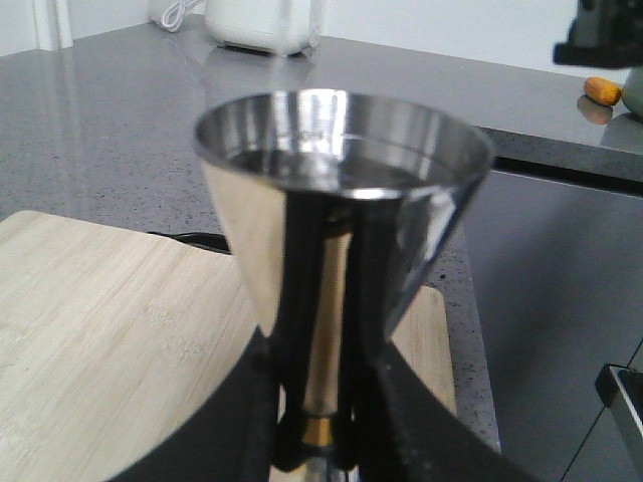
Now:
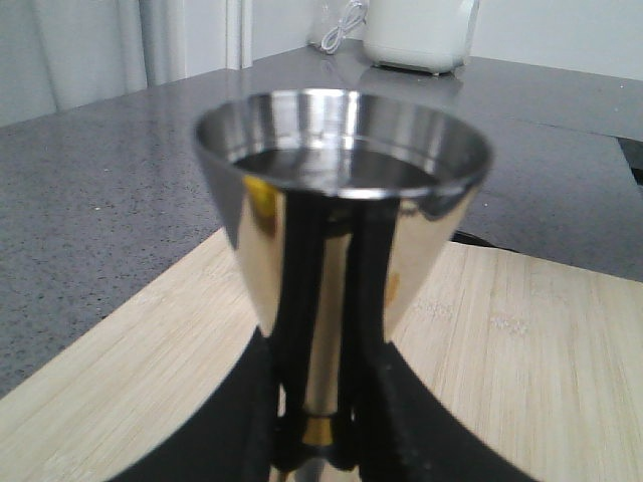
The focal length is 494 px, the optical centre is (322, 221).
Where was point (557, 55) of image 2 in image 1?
[405, 37]
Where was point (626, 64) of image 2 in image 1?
[467, 46]
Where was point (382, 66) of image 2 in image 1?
[227, 47]
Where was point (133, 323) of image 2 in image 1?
out of view
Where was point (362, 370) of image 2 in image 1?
on the gripper
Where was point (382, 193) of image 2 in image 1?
moved
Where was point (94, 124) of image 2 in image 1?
out of view
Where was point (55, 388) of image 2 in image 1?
out of view
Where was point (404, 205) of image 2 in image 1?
moved
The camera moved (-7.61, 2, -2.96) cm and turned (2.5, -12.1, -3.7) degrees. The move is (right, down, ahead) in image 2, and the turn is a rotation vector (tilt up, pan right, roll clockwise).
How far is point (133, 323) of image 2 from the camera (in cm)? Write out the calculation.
In image 1: out of view, so can't triangulate
Depth ~ 24.2 cm
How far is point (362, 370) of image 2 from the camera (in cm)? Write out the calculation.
In image 1: it moves with the camera, so can't triangulate
Depth ~ 8.3 cm
